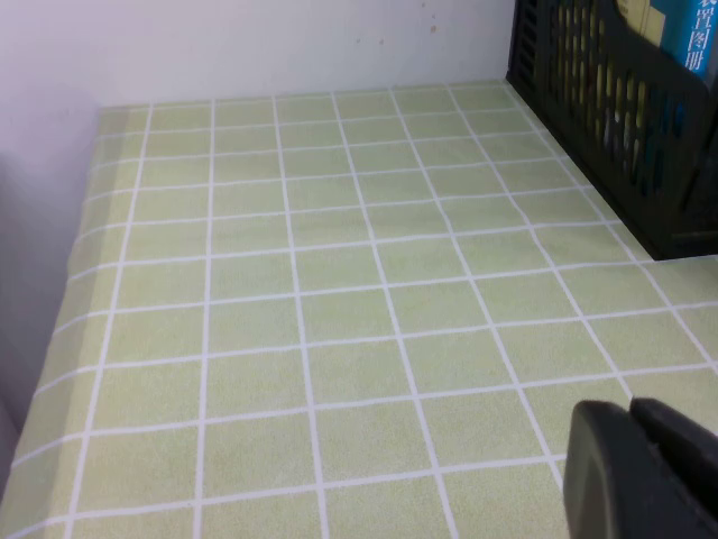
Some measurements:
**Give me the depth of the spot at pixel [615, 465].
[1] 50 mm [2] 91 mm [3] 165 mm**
[2] 91 mm

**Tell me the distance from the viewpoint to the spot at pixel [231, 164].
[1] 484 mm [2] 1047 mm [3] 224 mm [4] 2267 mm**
[1] 484 mm

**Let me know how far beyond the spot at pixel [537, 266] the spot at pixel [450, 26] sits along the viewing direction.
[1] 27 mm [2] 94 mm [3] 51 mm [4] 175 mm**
[4] 175 mm

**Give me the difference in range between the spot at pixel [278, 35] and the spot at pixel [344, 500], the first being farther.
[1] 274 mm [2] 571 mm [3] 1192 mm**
[1] 274 mm

